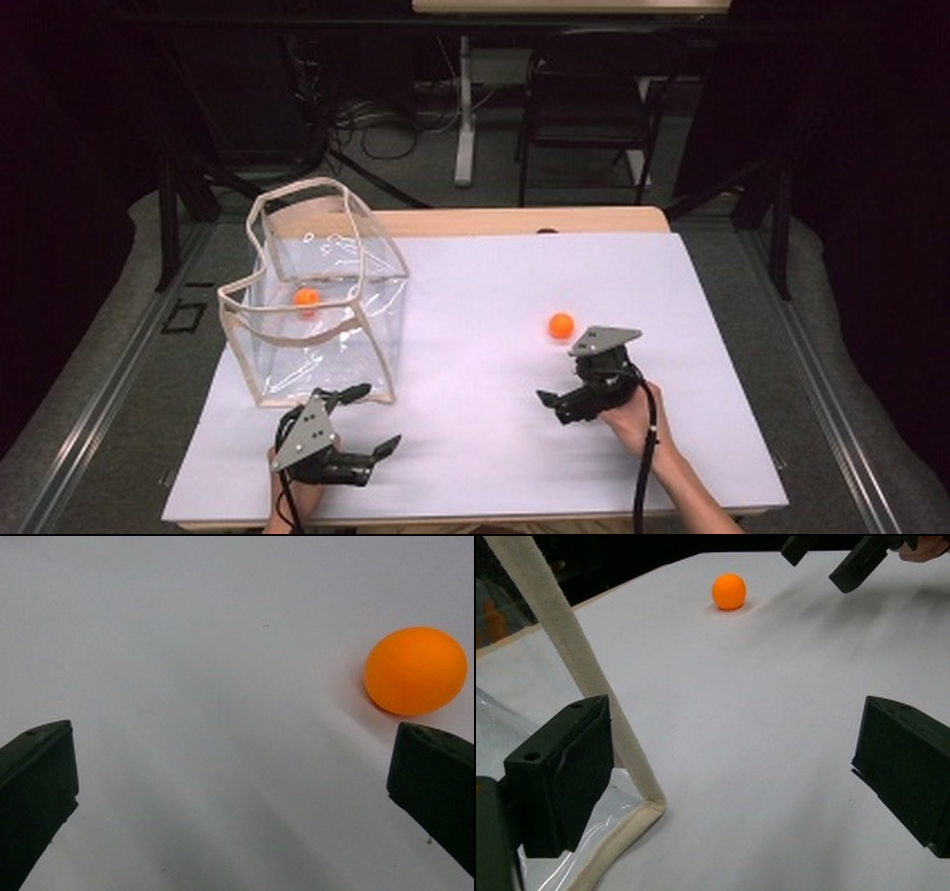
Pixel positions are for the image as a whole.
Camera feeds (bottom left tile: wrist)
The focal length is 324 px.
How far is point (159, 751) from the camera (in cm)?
14.7
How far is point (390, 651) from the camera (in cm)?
14.2
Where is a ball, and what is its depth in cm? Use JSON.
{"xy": [416, 670], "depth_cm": 13.4}
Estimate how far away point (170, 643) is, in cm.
17.8
